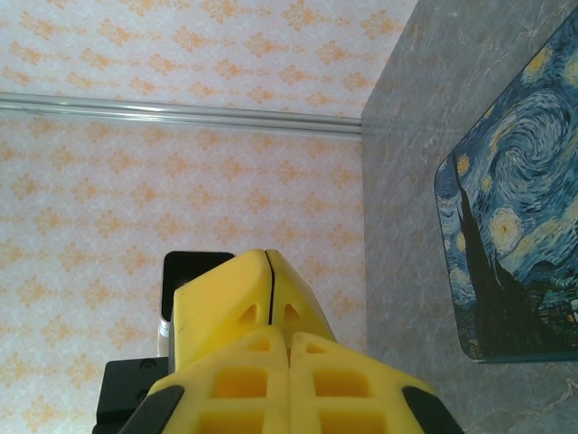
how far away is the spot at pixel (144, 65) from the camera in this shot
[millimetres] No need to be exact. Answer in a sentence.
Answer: The estimated depth of the spot at pixel (144, 65) from the camera is 666 millimeters.
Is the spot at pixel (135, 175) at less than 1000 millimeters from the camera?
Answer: Yes
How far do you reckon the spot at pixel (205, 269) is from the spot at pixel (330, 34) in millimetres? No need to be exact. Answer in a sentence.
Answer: Going straight from the spot at pixel (205, 269) to the spot at pixel (330, 34) covers 512 millimeters.
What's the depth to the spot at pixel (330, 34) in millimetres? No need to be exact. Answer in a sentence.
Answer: The estimated depth of the spot at pixel (330, 34) from the camera is 577 millimeters.
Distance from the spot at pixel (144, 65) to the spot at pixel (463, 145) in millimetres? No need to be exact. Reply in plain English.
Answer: Straight-line distance, the spot at pixel (463, 145) to the spot at pixel (144, 65): 640 millimeters.
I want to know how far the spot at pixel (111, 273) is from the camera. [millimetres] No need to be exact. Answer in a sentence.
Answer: The camera is separated from the spot at pixel (111, 273) by 706 millimeters.
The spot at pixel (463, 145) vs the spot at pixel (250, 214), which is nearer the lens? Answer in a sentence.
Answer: Of the two, the spot at pixel (463, 145) and the spot at pixel (250, 214), the one nearest the camera is the spot at pixel (463, 145).
